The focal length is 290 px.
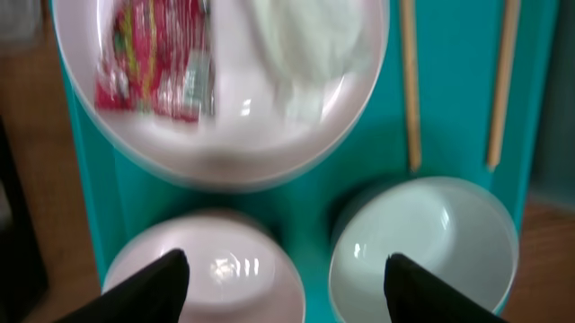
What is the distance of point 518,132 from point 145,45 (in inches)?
10.01

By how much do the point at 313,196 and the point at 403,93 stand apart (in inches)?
3.81

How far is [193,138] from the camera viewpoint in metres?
0.196

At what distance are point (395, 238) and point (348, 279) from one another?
1.89 inches

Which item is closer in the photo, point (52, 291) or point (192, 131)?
point (192, 131)

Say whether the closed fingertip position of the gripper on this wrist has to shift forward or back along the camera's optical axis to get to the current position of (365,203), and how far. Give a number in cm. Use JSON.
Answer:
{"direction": "forward", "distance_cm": 10.3}

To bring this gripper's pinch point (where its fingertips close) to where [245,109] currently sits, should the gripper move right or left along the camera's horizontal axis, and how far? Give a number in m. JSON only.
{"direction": "left", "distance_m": 0.027}

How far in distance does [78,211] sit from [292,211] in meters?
0.153

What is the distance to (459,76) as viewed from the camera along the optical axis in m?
0.204

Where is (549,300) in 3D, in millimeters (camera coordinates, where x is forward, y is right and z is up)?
(254, 229, -121)

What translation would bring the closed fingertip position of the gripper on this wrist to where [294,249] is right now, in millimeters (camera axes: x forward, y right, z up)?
(127, 5, -33)

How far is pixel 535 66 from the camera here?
0.640ft

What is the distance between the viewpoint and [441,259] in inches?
8.90

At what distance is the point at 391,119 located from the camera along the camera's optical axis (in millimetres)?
206

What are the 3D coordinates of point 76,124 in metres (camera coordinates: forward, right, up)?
(0.180, -0.132, 0.024)

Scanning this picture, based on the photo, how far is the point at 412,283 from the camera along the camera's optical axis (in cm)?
7.5

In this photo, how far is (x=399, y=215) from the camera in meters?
0.216

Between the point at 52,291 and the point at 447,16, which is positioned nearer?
the point at 447,16

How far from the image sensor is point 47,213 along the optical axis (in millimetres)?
205

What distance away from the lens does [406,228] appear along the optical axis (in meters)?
0.220

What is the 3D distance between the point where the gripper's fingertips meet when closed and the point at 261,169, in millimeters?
109

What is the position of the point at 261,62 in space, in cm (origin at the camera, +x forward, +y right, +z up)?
(18.9, -1.7, 6.5)

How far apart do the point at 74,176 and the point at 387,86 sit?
22.7cm

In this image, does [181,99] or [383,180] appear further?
[383,180]

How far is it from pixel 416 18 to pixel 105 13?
0.639 feet
